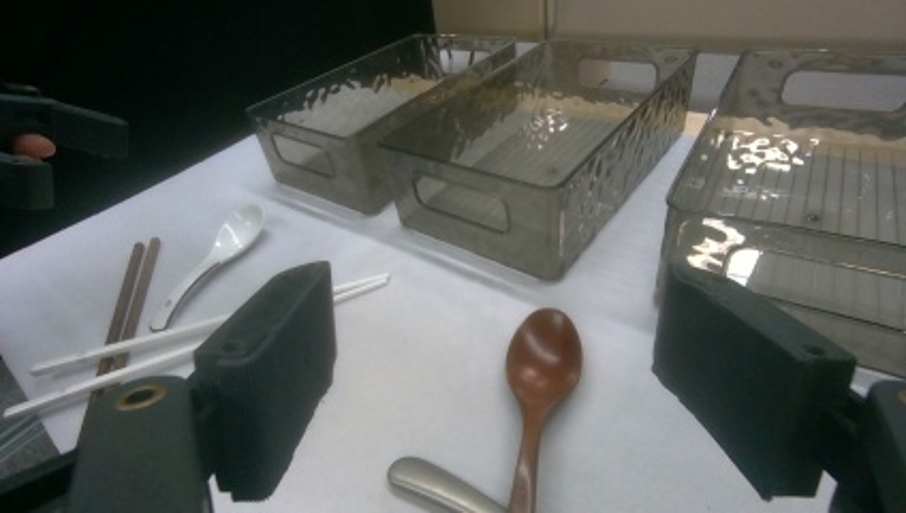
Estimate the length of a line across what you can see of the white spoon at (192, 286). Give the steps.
Physical size ~ 13.0 cm
Opposite edges: (155, 330), (260, 208)
Size in pixels = sqrt((260 - 155)**2 + (330 - 208)**2) = 161 px
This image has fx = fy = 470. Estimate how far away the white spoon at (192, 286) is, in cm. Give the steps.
Distance = focal length * physical size / size in pixels = 470 * 13.0 / 161 = 38.0 cm
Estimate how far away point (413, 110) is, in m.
0.412
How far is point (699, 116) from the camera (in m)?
0.469
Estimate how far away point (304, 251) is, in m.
0.390
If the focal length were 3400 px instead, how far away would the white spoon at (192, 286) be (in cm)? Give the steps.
Distance = focal length * physical size / size in pixels = 3400 * 13.0 / 161 = 274.5 cm
